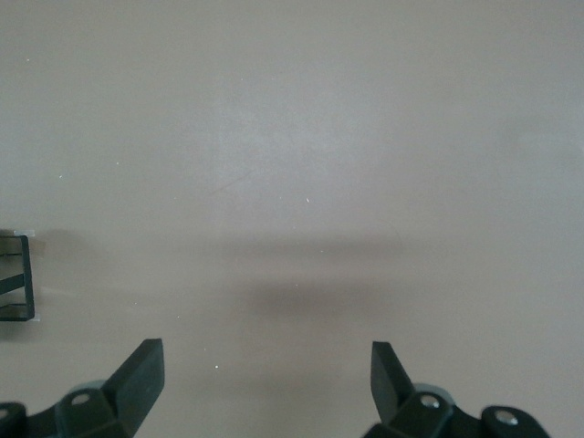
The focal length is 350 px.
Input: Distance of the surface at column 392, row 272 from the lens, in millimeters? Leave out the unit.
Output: 540
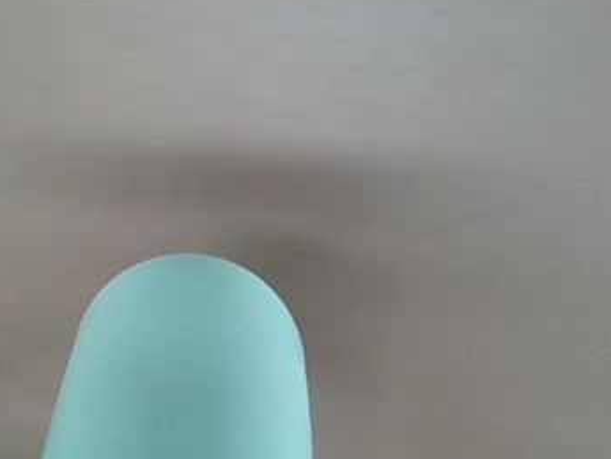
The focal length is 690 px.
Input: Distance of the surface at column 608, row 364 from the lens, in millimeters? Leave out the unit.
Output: 407
